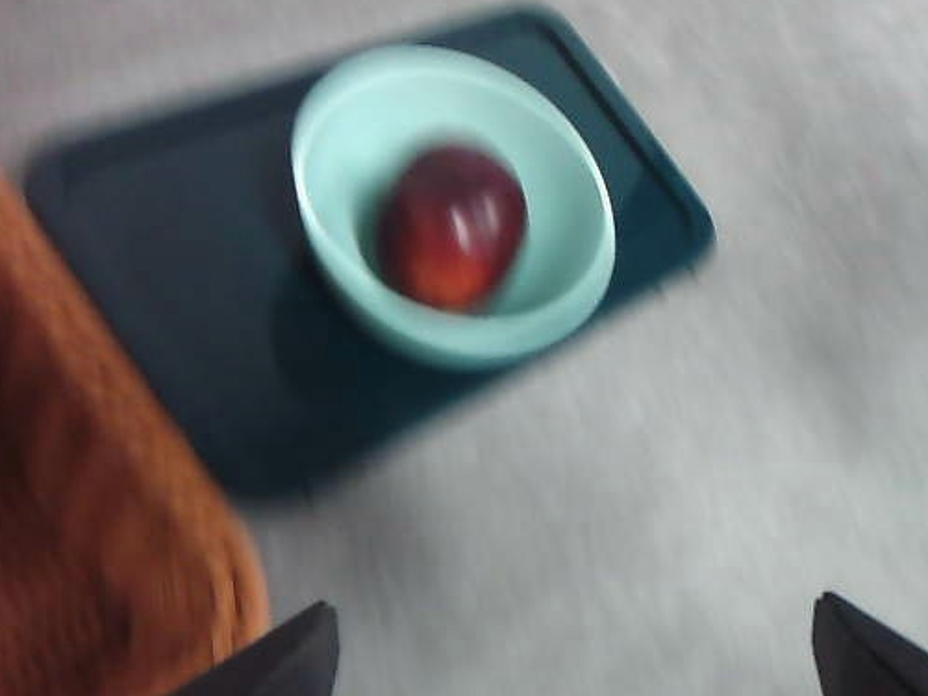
* **lateral move to align with the teal bowl @ (386, 104):** 7.9 centimetres left
* **L/R offset from the jaws to the dark tray @ (167, 213):** 16.2 centimetres left
* **the dark tray @ (167, 213) depth along approach from the jaw tips:** 23.2 centimetres
* **Fingers up or down in cam image for the dark tray @ (167, 213):** Up
